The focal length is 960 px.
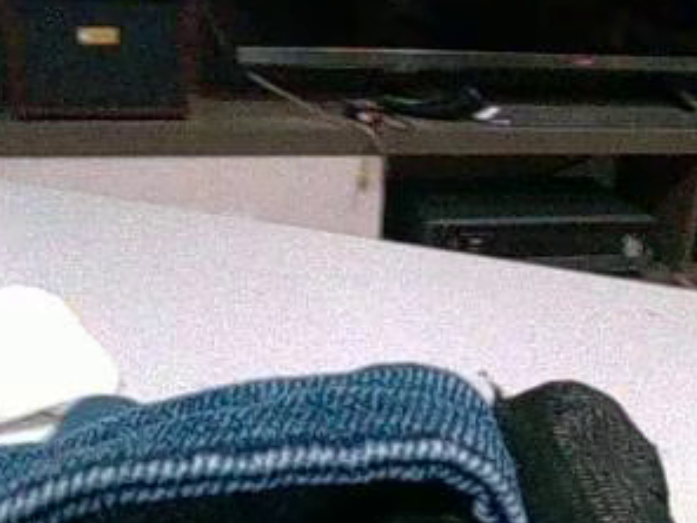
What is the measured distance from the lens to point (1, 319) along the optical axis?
19.71 inches

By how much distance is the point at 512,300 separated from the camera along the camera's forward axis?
59.0 cm

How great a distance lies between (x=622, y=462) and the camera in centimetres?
7.4

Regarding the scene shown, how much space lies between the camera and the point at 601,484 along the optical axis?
71mm

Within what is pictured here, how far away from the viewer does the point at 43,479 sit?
0.07 meters

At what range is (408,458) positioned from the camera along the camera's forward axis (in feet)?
0.22

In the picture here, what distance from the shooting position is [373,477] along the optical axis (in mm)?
67

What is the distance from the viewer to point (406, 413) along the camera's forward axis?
0.07 metres
